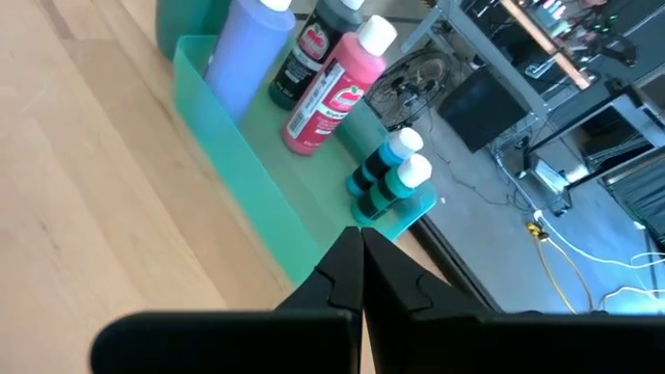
The green tray seen at (260,208) is how far from the camera? Use m. Leave out the unit.
=> 0.29
Please tell me the depth of the spot at (577,216) as seen from the camera. Use m. Leave out the unit.
=> 3.13
How distant is the green tray seen at (260,208) from the spot at (517,119)? Use m. Leave out the unit.
=> 2.62
Determine the distance from the spot at (498,167) to the spot at (517,94). Use m. Leave out the unit.
=> 0.61
What's the distance from my viewpoint to the spot at (609,158)? Use m. Leave out the unit.
=> 2.96
What's the range from the camera to the spot at (517,94)? Use m. Leave out the unit.
=> 2.49
Identify the one closer to the camera: the spot at (461,194) or the spot at (389,97).
=> spot at (389,97)
Depth to the spot at (517,119), please. Use m. Leave out the unit.
=> 2.44
